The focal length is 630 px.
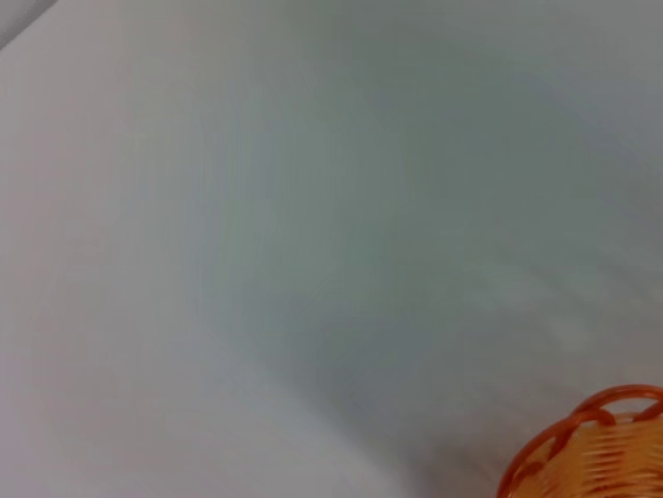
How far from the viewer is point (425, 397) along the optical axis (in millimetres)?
225

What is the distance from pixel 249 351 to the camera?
231 millimetres

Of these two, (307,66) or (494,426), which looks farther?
(307,66)

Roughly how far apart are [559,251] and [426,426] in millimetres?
84

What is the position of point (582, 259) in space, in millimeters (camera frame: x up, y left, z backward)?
(-3, -97, -240)

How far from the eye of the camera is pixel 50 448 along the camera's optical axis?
221mm

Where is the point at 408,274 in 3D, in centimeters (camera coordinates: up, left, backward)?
(-0.9, -3.2, -23.9)

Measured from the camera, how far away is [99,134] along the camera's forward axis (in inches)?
10.15

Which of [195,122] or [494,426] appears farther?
[195,122]

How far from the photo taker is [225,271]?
0.240 metres

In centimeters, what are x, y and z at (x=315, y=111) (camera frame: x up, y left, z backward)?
(5.8, 0.4, -26.1)

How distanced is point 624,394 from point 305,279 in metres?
0.120

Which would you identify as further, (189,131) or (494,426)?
(189,131)

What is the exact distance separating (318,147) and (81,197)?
96mm

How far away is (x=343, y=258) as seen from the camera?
24.2 cm

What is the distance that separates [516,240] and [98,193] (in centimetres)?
16.4

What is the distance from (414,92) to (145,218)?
12.1cm

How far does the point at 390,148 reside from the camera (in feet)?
0.841

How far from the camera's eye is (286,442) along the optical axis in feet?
0.724

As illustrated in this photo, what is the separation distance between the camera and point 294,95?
0.264m

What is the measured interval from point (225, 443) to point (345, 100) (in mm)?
143
